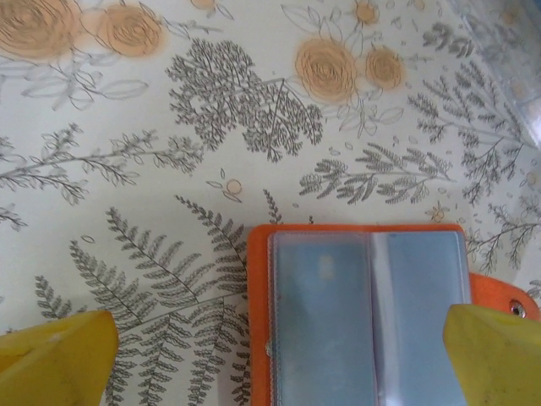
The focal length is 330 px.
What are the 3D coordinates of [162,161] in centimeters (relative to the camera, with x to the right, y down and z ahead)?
(-5.2, -2.0, 15.4)

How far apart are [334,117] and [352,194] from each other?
0.04 m

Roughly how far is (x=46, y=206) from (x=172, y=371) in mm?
88

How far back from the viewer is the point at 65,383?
0.07 metres

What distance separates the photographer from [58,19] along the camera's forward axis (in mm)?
148

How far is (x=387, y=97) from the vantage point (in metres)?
0.20

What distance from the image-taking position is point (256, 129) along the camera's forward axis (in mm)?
172

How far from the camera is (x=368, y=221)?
18.6cm

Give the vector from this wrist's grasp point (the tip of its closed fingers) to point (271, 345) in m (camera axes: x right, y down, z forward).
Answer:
(-0.002, 0.025, 0.044)

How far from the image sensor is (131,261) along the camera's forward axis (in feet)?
0.47

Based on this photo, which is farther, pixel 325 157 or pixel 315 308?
pixel 325 157

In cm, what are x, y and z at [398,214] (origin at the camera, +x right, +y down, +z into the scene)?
(7.4, 0.6, 19.4)

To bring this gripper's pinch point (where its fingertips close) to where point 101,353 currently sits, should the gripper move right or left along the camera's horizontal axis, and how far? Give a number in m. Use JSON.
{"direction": "left", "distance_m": 0.048}

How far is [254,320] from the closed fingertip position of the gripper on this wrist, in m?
0.05

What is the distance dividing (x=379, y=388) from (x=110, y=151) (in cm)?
16.9

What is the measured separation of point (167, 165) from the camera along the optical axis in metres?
0.15

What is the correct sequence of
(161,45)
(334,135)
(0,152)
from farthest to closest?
(334,135), (161,45), (0,152)

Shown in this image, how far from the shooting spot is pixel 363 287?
16.0 centimetres

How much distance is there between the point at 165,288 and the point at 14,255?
60 millimetres

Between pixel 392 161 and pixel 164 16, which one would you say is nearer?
pixel 164 16

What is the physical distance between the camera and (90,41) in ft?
0.49

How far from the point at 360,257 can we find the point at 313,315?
0.04 meters

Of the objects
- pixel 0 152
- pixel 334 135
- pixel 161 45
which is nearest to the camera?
pixel 0 152

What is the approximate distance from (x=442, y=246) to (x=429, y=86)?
107 mm

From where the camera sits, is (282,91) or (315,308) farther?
(282,91)

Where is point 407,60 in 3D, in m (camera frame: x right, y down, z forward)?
(0.088, -0.094, 0.215)

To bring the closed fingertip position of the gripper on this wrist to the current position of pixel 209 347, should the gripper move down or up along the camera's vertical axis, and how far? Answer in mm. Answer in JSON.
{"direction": "down", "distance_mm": 31}
